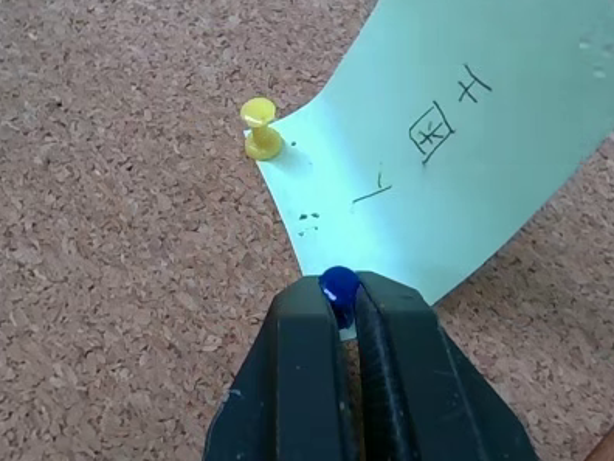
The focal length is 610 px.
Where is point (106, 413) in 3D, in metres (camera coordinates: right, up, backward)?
(-0.032, -0.029, -0.095)

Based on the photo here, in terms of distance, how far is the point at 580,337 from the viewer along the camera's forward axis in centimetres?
11.3

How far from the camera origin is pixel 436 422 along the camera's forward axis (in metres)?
0.064

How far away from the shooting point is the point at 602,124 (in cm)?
7.5

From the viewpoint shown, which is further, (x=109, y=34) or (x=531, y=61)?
(x=109, y=34)

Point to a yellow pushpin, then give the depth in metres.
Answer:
[258,128], 0.120 metres

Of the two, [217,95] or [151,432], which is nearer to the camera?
[151,432]

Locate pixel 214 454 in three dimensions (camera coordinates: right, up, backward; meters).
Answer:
(-0.010, -0.024, -0.063)

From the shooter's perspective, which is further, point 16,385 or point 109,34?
point 109,34

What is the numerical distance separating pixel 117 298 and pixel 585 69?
8.0 cm

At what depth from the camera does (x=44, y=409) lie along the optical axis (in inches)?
3.70

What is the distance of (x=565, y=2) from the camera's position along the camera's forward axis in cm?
7.6

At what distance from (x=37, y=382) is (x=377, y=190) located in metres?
0.070

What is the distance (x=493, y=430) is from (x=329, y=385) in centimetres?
1.8

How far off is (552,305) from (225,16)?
9.9 centimetres

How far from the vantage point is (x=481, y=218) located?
99 mm

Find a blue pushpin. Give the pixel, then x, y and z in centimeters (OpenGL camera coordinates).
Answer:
(335, 283), at (0.4, -0.9, -9.9)

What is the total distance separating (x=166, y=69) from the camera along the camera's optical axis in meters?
0.137

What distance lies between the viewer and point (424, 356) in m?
0.074
